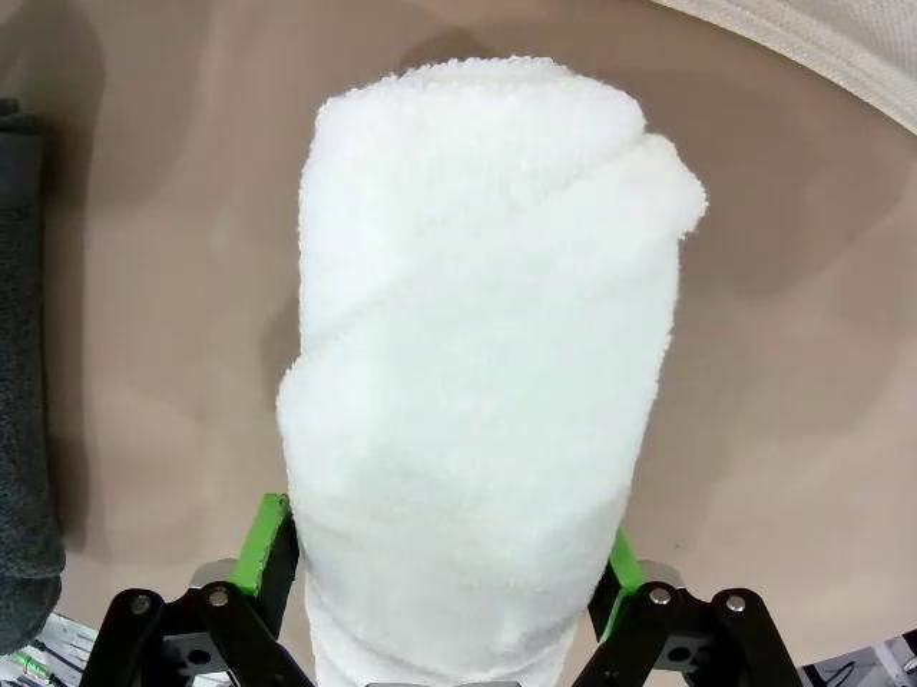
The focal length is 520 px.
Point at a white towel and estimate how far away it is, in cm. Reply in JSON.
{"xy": [473, 372], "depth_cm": 7.8}
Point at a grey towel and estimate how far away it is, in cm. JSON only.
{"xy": [22, 359], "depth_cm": 13.0}
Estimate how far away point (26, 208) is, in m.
0.116
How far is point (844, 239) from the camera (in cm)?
14.5
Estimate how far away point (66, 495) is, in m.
0.181
